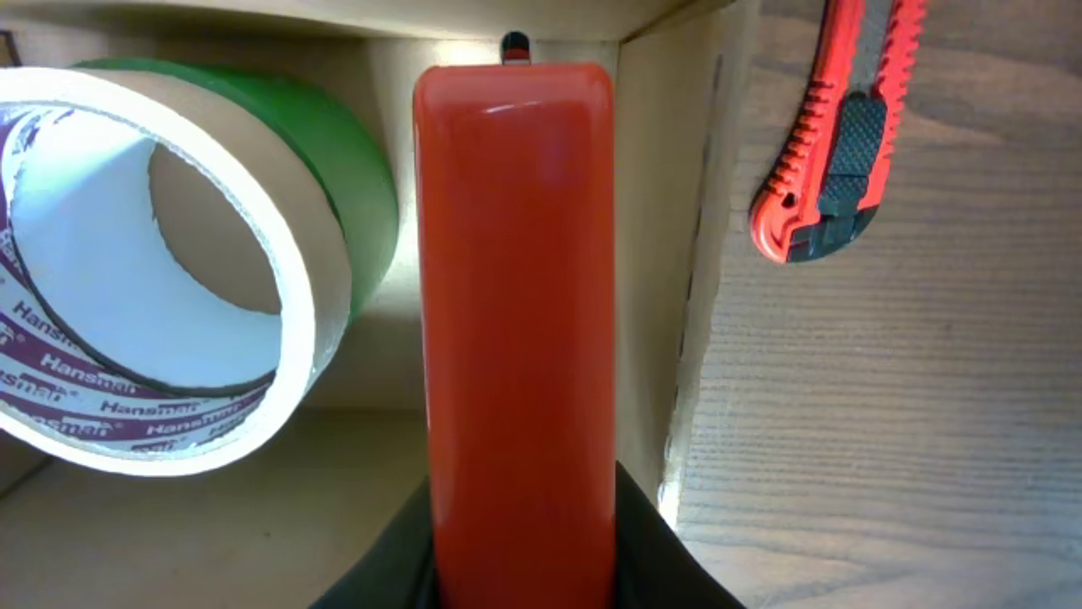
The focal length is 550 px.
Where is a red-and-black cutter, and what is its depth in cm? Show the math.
Position in the image: (820, 195)
Edge pixels: (800, 112), (892, 146)
Apparent size = sqrt((892 - 800)^2 + (146 - 112)^2) = 98 px
True size ≈ 2.8 cm
Distance from the camera = focal length * true size / apparent size = 550 * 2.8 / 98 = 15.7 cm
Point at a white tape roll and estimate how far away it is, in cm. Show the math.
Position in the image: (98, 420)
Edge pixels: (174, 78), (174, 474)
Apparent size = 474 - 78 = 396 px
True size ≈ 8.7 cm
Distance from the camera = focal length * true size / apparent size = 550 * 8.7 / 396 = 12.1 cm
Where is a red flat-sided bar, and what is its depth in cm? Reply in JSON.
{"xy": [513, 120], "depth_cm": 5.8}
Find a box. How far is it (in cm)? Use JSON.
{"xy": [242, 535], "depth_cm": 15.3}
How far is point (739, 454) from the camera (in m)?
0.217
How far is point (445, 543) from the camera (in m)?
0.065
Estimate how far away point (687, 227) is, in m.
0.089
